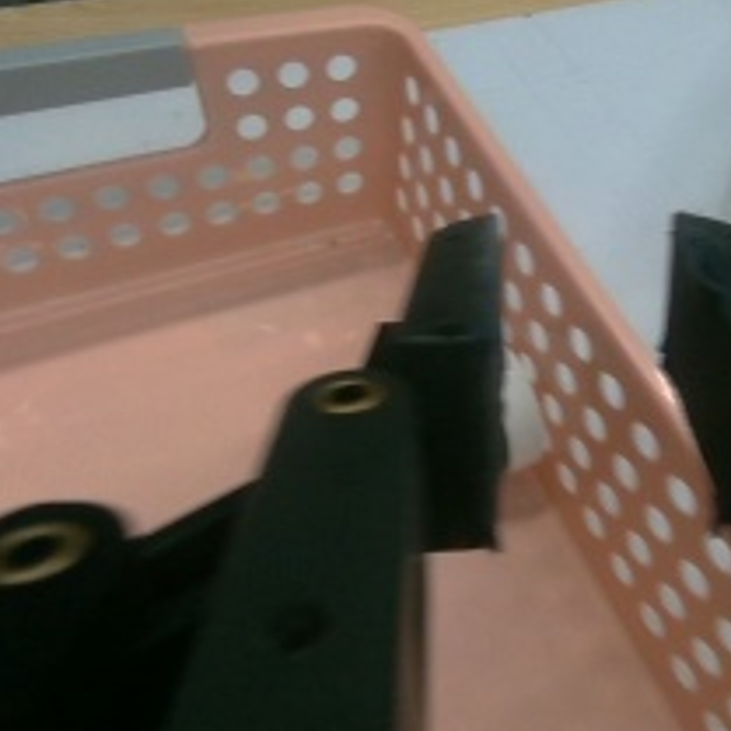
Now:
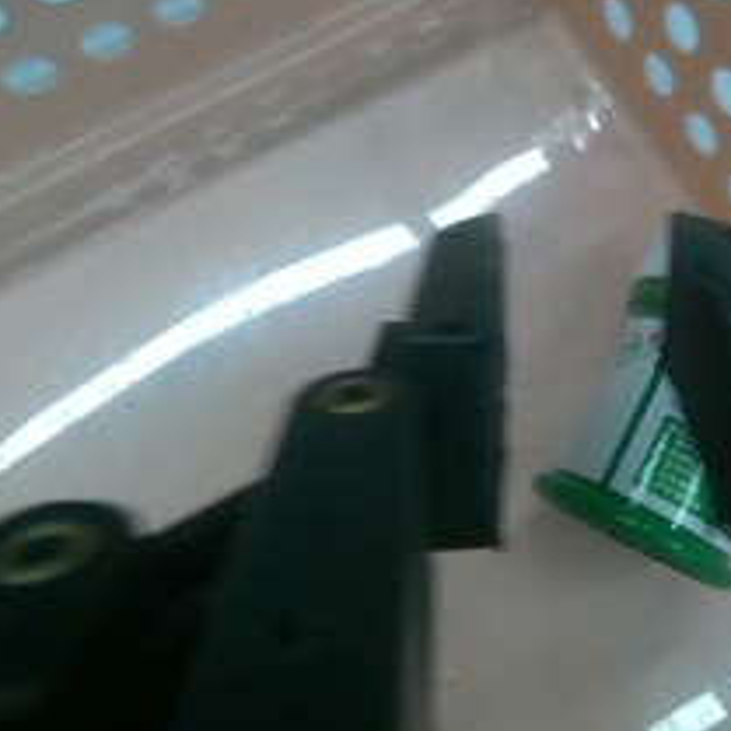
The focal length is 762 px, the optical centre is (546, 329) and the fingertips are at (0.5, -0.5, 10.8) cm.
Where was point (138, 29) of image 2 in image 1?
[144, 234]
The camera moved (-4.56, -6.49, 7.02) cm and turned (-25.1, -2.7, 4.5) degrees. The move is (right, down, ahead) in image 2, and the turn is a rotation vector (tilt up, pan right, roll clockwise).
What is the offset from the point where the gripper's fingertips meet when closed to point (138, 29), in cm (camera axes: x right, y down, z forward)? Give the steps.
In image 1: (144, 234)
Lens distortion: small
Without the rotation = (144, 234) rotated by (25.1, 2.7, -4.5) degrees = (109, -104)
Shift in y = -104 - 29 = -133 px
Pixels from centre = -104 - 329 = -433 px
Depth = (focal length · move down - pixels from centre · move ahead) / shift = (762 · (-6.49) - (-433) · 7.02) / (-133) = (-4945.38 - (-3039.66)) / (-133) = -1905.72 / (-133) = 14.3 cm
Right of the camera = (x - centre x) · depth / focal length = (138 - 546) · 14.3 / 762 = -7.7 cm
Down from the camera = (y - centre y) · depth / focal length = (29 - 329) · 14.3 / 762 = -5.6 cm
Offset = (right, down, depth) - fingertips = (-7.7, -5.6, 14.3) - (0.5, -0.5, 10.8) = (-8.2, -5.1, 3.5) cm
If I closed now, would that point be between the fingertips? no
